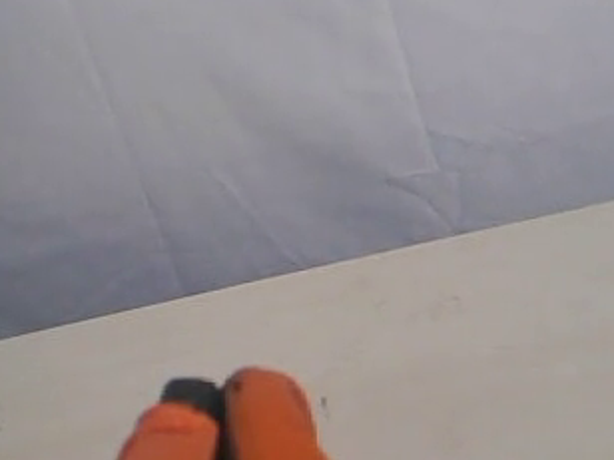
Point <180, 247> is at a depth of 84.6 cm.
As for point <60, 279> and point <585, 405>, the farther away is point <60, 279>.
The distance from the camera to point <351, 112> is 79.9 cm.
